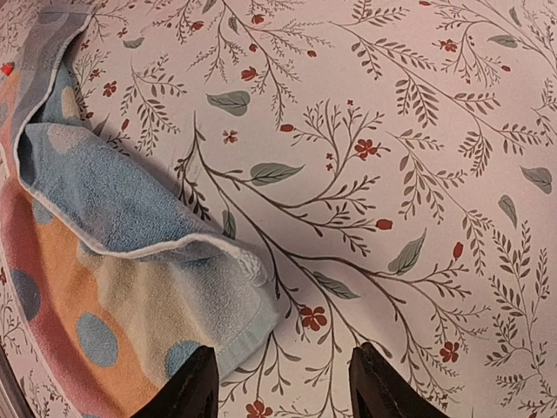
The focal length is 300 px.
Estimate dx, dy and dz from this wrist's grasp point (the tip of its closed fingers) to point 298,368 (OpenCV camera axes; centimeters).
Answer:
(1.0, 4.5, 6.7)

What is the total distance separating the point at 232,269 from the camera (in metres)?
0.172

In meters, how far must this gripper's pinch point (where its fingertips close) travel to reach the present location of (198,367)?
0.031

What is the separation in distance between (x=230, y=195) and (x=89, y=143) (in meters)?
0.117

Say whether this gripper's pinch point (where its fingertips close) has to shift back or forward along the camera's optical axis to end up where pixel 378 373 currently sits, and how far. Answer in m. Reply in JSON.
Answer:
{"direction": "back", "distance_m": 0.023}

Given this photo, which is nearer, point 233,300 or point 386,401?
point 386,401

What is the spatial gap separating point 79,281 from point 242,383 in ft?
0.479

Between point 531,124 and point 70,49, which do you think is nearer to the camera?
point 531,124

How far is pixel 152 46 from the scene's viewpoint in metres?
0.217

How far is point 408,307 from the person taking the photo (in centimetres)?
15.6

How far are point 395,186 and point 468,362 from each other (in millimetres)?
124

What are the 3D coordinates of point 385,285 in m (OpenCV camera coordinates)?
(0.061, 0.045, 0.160)

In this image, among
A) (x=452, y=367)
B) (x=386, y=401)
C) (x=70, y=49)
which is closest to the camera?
(x=386, y=401)

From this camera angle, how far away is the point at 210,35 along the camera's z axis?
20.8 centimetres

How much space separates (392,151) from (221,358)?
6.52 inches

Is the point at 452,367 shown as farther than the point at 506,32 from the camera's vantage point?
No

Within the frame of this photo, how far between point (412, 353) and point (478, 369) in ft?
0.170

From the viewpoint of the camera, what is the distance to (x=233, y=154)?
0.614 feet

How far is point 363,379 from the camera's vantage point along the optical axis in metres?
0.082

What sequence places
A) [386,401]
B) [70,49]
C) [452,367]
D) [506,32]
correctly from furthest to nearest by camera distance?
1. [70,49]
2. [506,32]
3. [452,367]
4. [386,401]

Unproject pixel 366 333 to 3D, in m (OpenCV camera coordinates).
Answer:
(0.051, 0.074, 0.158)

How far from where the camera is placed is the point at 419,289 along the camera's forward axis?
15.7 cm

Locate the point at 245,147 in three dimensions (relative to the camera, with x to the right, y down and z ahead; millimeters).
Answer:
(-22, -38, 187)

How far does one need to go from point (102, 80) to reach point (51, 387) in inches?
11.51

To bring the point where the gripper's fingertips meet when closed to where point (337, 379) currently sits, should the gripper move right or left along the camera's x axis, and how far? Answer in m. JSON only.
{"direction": "right", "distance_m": 0.033}

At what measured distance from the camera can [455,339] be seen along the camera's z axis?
0.484ft

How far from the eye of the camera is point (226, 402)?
16.3 centimetres
